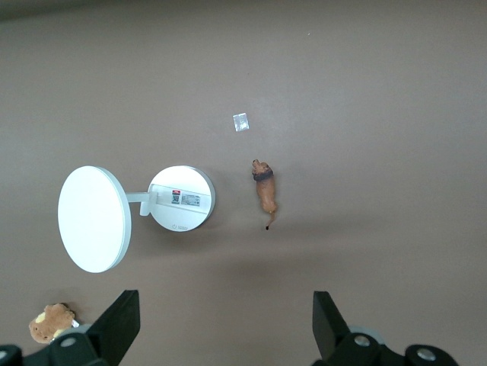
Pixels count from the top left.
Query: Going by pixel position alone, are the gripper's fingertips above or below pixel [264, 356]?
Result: Above.
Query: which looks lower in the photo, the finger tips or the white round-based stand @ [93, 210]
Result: The finger tips.
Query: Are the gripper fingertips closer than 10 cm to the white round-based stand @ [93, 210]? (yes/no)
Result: No.
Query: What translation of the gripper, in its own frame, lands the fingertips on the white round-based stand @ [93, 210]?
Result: Left: 15.5 cm, up: 2.3 cm, forward: 15.6 cm.
